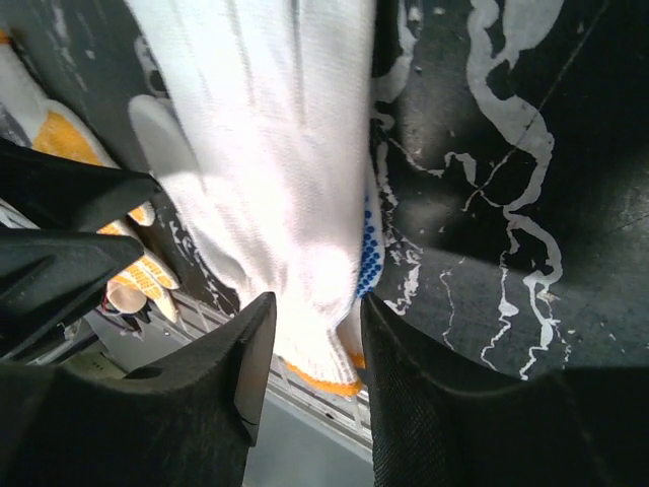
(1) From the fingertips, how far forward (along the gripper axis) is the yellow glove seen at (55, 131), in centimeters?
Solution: Something like 17.9 cm.
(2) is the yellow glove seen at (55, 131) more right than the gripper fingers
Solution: No
